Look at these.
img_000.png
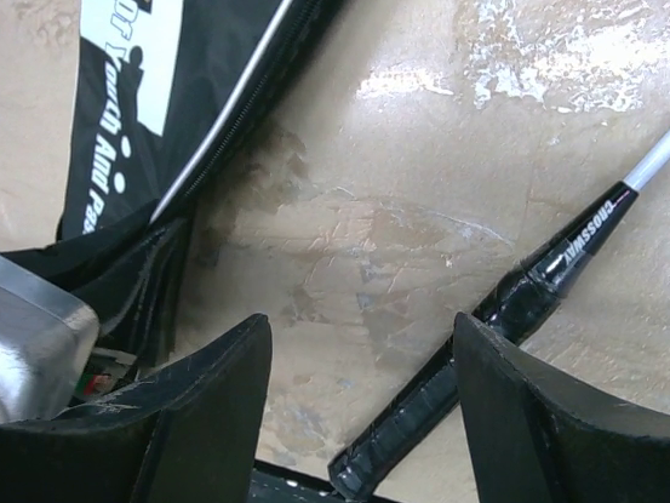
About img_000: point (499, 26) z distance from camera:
7.7in
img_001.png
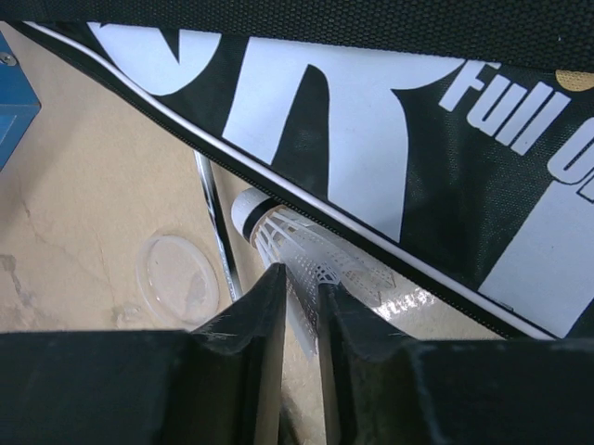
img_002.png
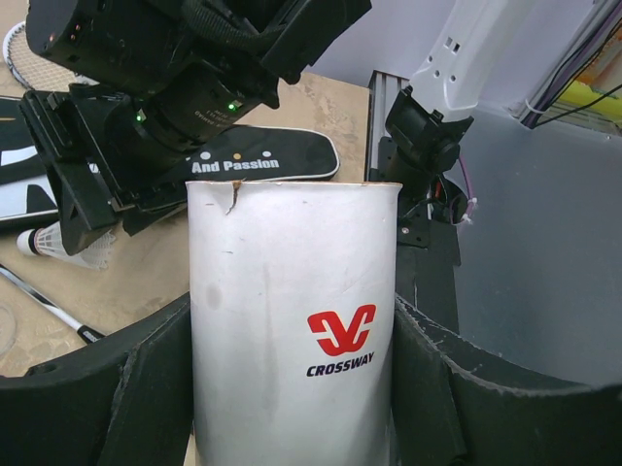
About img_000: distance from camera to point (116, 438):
2.3in
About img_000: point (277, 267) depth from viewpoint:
11.1in
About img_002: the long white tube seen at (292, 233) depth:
3.4in
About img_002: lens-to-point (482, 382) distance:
2.6in
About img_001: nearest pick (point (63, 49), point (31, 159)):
point (63, 49)
